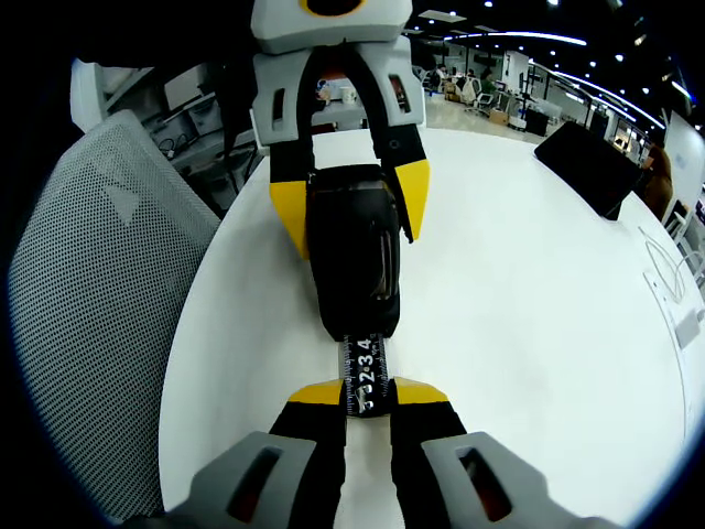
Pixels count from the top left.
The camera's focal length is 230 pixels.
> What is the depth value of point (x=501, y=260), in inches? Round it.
roughly 7 in
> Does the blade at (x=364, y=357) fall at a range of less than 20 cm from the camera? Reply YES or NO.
YES
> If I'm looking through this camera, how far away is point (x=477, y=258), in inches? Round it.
roughly 7 in
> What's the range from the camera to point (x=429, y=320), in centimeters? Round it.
roughly 15 cm
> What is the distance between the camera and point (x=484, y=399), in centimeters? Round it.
roughly 11 cm
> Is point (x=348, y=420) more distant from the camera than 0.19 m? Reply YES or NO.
NO
